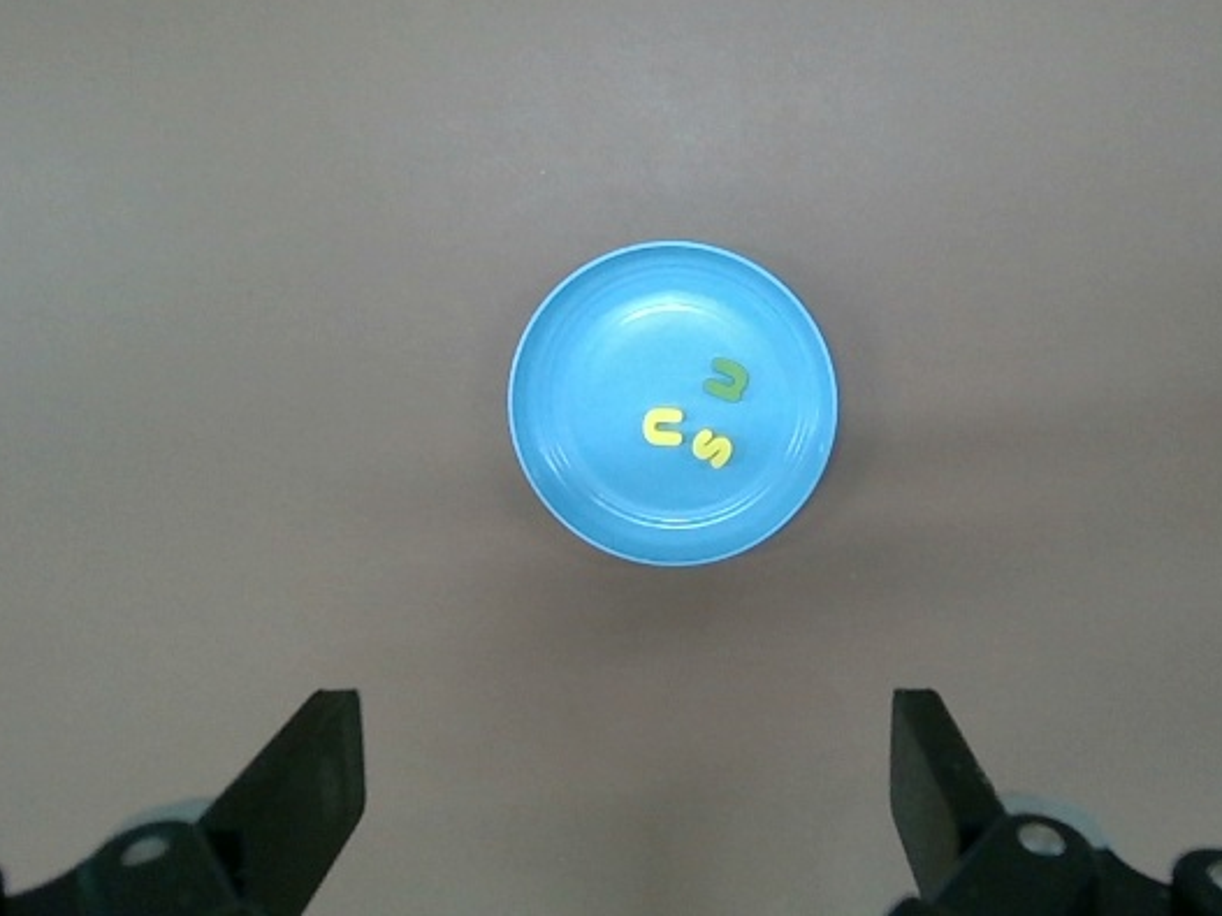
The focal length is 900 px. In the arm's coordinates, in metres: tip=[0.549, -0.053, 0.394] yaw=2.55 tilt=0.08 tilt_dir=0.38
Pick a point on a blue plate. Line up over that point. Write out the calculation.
Blue plate: pixel (671, 381)
Going straight down, the gripper lands at: (697, 374)
Gap right in the picture: about -0.017 m
Gap up in the picture: about -0.004 m
Picture right, in the arm's axes = (cos(yaw), sin(yaw)) = (cos(2.55), sin(2.55)) = (-0.830, 0.558)
Picture up, in the arm's axes = (-sin(yaw), cos(yaw)) = (-0.558, -0.830)
Move = gap right * picture right + gap up * picture up = -0.017 * (-0.830, 0.558) + (-0.004) * (-0.558, -0.830) = (0.016, -0.006) m
Target = tip + move = (0.549, -0.053) + (0.016, -0.006) = (0.565, -0.059) m
Distance to move = sqrt(0.016^2 + (-0.006)^2) = 0.017 m
Lined up before the move (within 0.02 m)? 0.017 < 0.02, so yes
